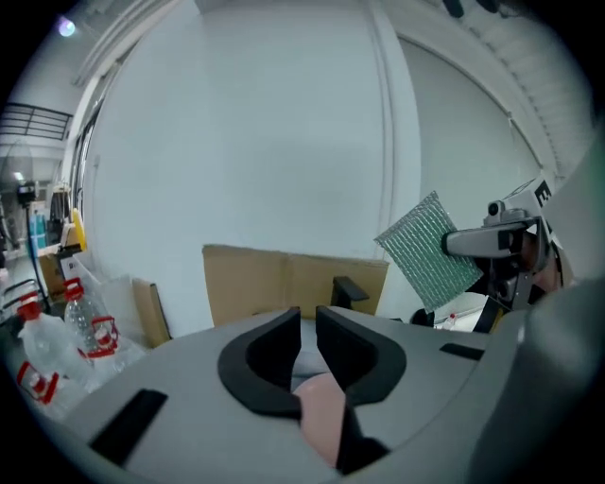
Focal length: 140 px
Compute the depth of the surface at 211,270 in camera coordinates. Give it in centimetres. 41.6 centimetres.
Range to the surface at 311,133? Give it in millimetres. 355 millimetres.
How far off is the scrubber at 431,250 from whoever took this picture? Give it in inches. 4.3 inches.
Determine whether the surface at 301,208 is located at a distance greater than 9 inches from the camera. Yes.
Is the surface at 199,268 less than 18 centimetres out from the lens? No.
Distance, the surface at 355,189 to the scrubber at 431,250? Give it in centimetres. 31.5 centimetres.
